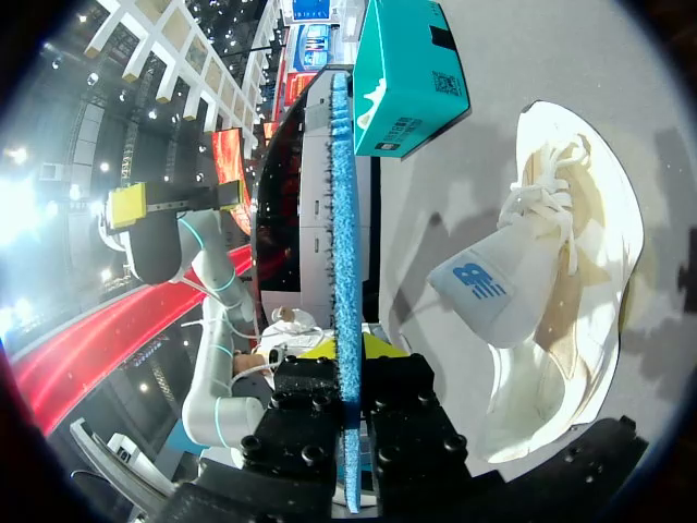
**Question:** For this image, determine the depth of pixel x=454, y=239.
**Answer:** 0.38m.

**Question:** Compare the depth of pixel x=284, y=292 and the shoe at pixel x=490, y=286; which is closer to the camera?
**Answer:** The shoe at pixel x=490, y=286.

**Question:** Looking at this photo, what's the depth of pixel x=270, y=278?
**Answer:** 2.70m.

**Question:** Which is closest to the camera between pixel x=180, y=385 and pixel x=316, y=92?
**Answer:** Pixel x=316, y=92.

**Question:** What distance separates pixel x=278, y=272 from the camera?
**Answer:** 2.69m.

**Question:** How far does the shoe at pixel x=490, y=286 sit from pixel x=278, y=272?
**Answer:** 2.78m.

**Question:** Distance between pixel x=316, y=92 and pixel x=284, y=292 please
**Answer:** 2.53m.

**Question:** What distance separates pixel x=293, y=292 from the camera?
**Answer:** 2.69m.

